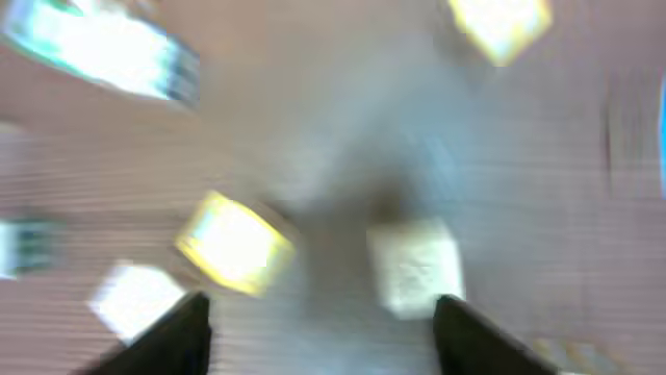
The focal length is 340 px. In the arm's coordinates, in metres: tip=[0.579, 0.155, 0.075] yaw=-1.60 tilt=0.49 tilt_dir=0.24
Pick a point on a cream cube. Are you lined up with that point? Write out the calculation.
Cream cube: pixel (414, 265)
Where the gripper would land: (352, 263)
Gap right in the image ≈ 0.028 m
Gap up in the image ≈ 0.005 m
Image right, in the arm's axes = (cos(yaw), sin(yaw)) = (cos(-1.60), sin(-1.60)) = (-0.029, -1.000)
Image up, in the arm's axes = (-sin(yaw), cos(yaw)) = (1.000, -0.029)
Move = gap right * image right + gap up * image up = 0.028 * (-0.029, -1.000) + 0.005 * (1.000, -0.029) = (0.004, -0.028) m
New position = tip + move = (0.579, 0.155) + (0.004, -0.028) = (0.583, 0.127) m
Distance to move = sqrt(0.004^2 + (-0.028)^2) = 0.028 m
Lined up (within 0.02 m)? 0.028 >= 0.02, so no
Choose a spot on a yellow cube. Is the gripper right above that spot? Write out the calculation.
Yellow cube: pixel (234, 242)
Where the gripper would land: (352, 263)
Gap right in the image ≈ -0.047 m
Gap up in the image ≈ 0.013 m
Image right, in the arm's axes = (cos(yaw), sin(yaw)) = (cos(-1.60), sin(-1.60)) = (-0.029, -1.000)
Image up, in the arm's axes = (-sin(yaw), cos(yaw)) = (1.000, -0.029)
Move = gap right * image right + gap up * image up = -0.047 * (-0.029, -1.000) + 0.013 * (1.000, -0.029) = (0.014, 0.047) m
New position = tip + move = (0.579, 0.155) + (0.014, 0.047) = (0.593, 0.202) m
Distance to move = sqrt(0.014^2 + 0.047^2) = 0.049 m
Lined up (within 0.02 m)? 0.049 >= 0.02, so no
